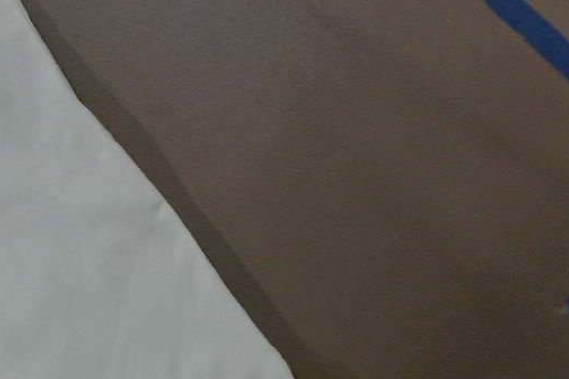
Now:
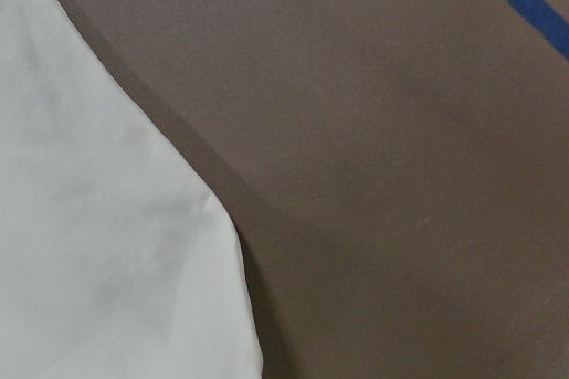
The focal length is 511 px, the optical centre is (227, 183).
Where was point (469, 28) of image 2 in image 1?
[444, 30]
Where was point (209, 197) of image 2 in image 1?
[162, 206]
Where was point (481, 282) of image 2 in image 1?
[457, 310]
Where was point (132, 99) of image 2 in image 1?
[87, 102]
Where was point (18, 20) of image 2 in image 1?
out of view
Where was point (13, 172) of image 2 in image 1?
out of view
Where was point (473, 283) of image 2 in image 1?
[448, 311]
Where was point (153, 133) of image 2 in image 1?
[105, 137]
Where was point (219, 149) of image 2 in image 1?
[175, 156]
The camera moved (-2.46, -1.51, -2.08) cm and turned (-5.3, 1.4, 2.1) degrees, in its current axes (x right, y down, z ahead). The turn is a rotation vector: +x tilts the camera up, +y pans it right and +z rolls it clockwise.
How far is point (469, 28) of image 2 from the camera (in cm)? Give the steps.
Same point in image 1: (444, 30)
Lens distortion: small
Corrected for the turn = (444, 30) rotated by (5.3, -1.4, -2.1) degrees = (430, -29)
Parallax in y = -29 − 28 = -57 px
Pixels from centre = -29 − 183 = -212 px
Depth = (focal length × move down − pixels from centre × move ahead) ÷ parallax = (511 × (-1.51) − (-212) × (-2.08)) ÷ (-57) = (-771.61 − 440.96) ÷ (-57) = -1212.57 ÷ (-57) = 21.3 cm
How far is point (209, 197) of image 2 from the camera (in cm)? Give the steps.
Same point in image 1: (162, 206)
Lens distortion: small
Corrected for the turn = (162, 206) rotated by (5.3, -1.4, -2.1) degrees = (149, 161)
Parallax in x = 149 − 209 = -60 px
Pixels from centre = 149 − 227 = -78 px
Depth = (focal length × move right − pixels from centre × move ahead) ÷ parallax = (511 × (-2.46) − (-78) × (-2.08)) ÷ (-60) = (-1257.06 − 162.24) ÷ (-60) = -1419.3 ÷ (-60) = 23.7 cm
